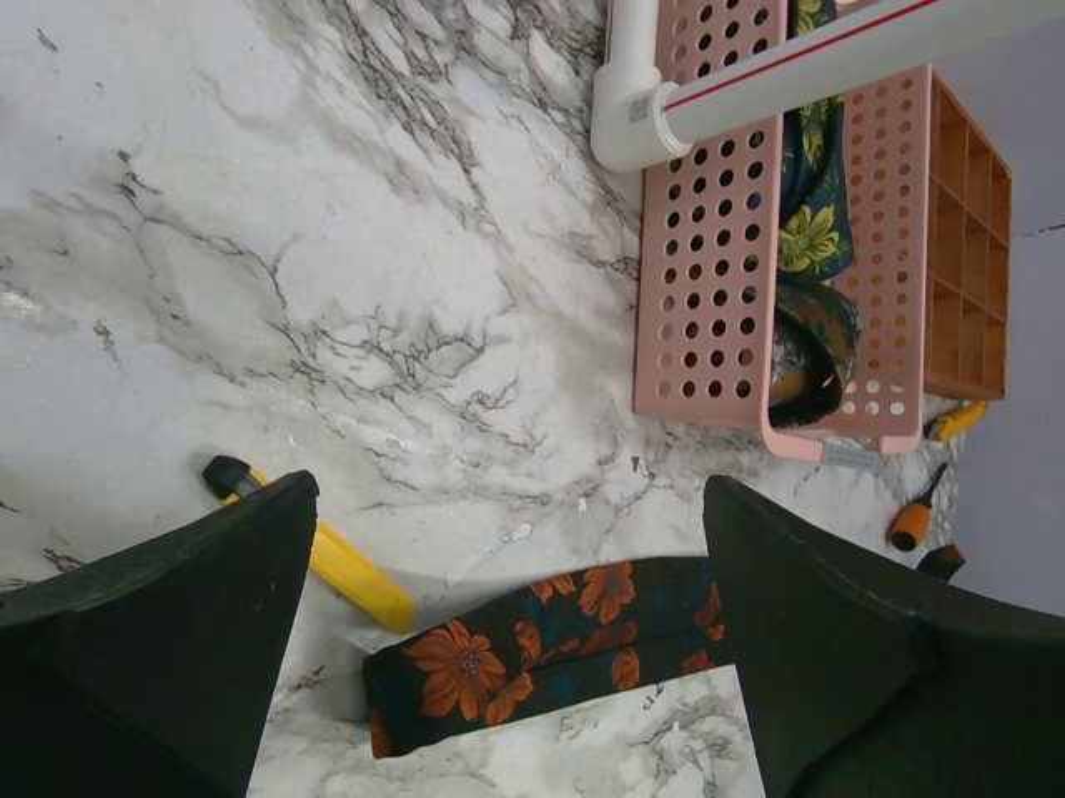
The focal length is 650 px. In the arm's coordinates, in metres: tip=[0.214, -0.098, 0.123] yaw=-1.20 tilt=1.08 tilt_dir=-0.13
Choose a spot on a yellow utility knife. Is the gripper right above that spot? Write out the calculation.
Yellow utility knife: at (230, 477)
Where the gripper would land: (302, 462)
Error right in the picture ≈ -0.028 m
Error up in the picture ≈ -0.003 m
Picture right, in the arm's axes = (cos(yaw), sin(yaw)) = (cos(-1.20), sin(-1.20)) = (0.362, -0.932)
Picture up, in the arm's axes = (-sin(yaw), cos(yaw)) = (0.932, 0.362)
Move = error right × picture right + error up × picture up = -0.028 × (0.362, -0.932) + (-0.003) × (0.932, 0.362) = (-0.013, 0.025) m
Target = tip + move = (0.214, -0.098) + (-0.013, 0.025) = (0.201, -0.073) m
Length of the move = √((-0.013)² + 0.025²) = 0.028 m
Lined up (within 0.02 m)? 0.028 ≥ 0.02, so no
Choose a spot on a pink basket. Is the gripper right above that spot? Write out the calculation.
Pink basket: at (711, 203)
Where the gripper would land: (302, 462)
Error right in the picture ≈ 0.185 m
Error up in the picture ≈ 0.122 m
Picture right, in the arm's axes = (cos(yaw), sin(yaw)) = (cos(-1.20), sin(-1.20)) = (0.362, -0.932)
Picture up, in the arm's axes = (-sin(yaw), cos(yaw)) = (0.932, 0.362)
Move = error right × picture right + error up × picture up = 0.185 × (0.362, -0.932) + 0.122 × (0.932, 0.362) = (0.181, -0.128) m
Target = tip + move = (0.214, -0.098) + (0.181, -0.128) = (0.395, -0.226) m
Length of the move = √(0.181² + (-0.128)²) = 0.222 m
Lined up (within 0.02 m)? 0.222 ≥ 0.02, so no
